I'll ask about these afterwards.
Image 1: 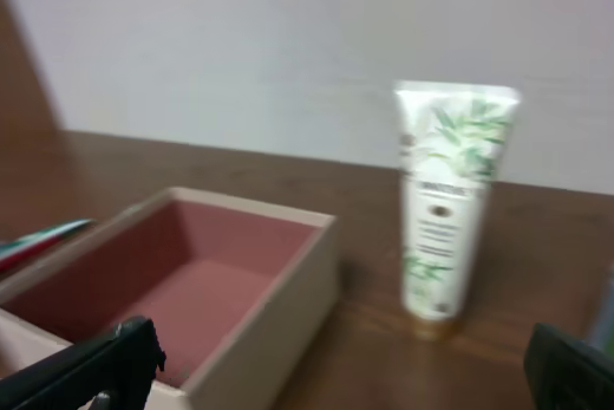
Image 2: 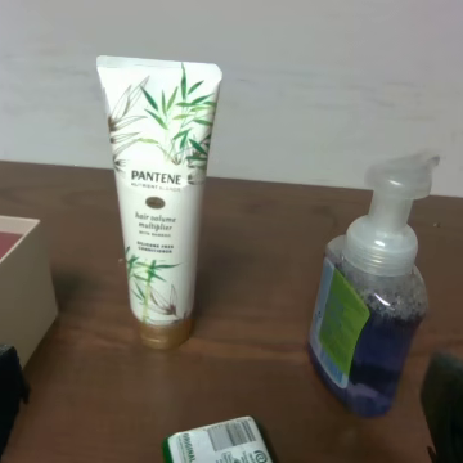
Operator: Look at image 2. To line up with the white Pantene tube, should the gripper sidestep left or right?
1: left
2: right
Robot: 1
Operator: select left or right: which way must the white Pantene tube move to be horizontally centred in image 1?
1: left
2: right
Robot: 1
